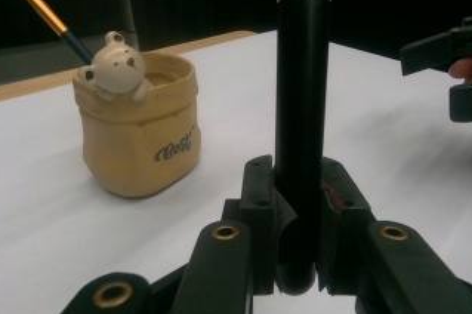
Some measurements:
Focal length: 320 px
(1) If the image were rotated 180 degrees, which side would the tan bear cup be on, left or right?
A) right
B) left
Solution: A) right
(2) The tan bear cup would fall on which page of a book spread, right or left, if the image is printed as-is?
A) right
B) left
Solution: B) left
